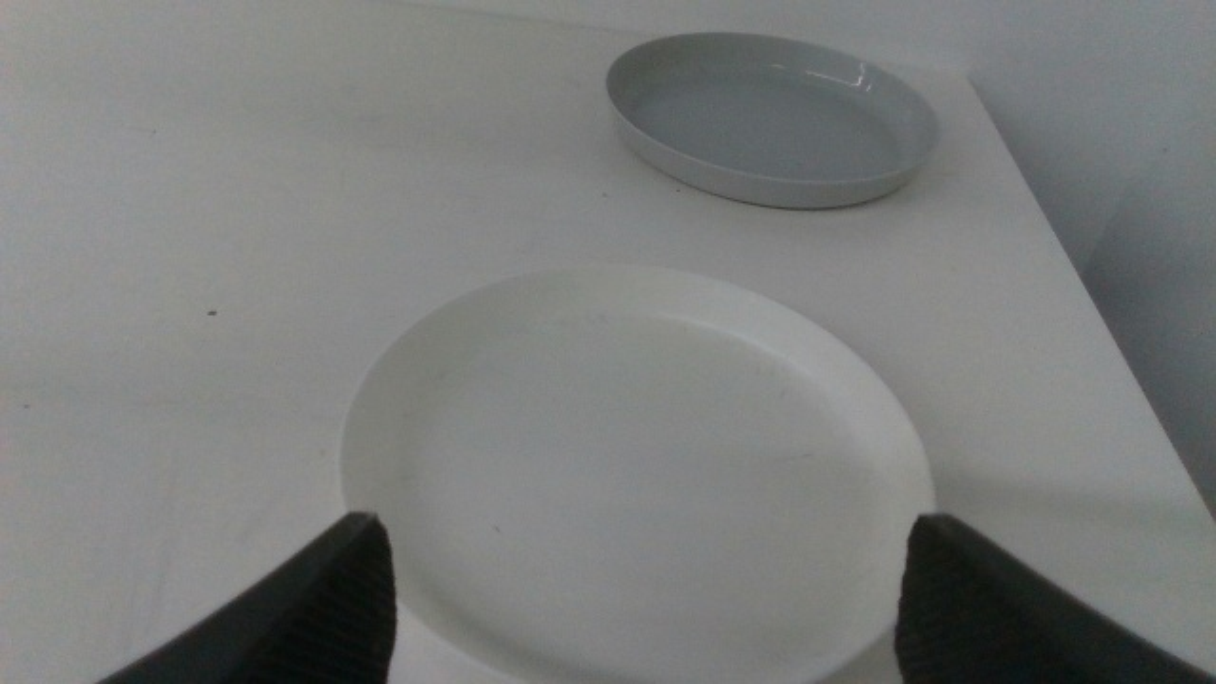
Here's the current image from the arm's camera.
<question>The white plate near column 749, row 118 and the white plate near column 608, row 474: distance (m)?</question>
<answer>About 0.295 m apart.</answer>
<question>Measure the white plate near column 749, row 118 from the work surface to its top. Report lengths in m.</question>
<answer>Its top is 0.020 m up.</answer>
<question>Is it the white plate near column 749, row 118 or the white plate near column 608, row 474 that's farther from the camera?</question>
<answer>I think the white plate near column 749, row 118.</answer>
